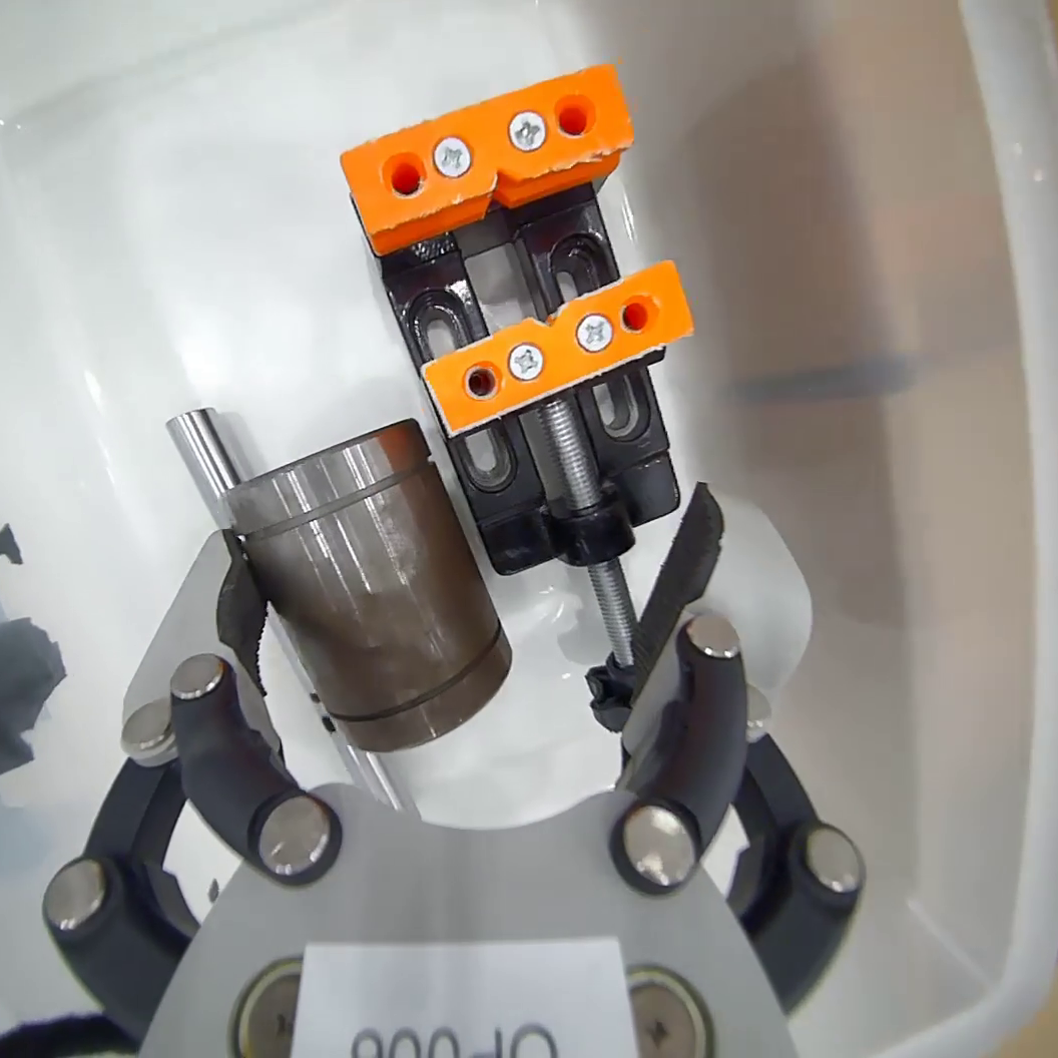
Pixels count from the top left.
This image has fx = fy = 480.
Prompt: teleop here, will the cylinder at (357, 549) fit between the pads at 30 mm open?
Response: no

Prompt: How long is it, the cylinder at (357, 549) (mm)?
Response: 74 mm

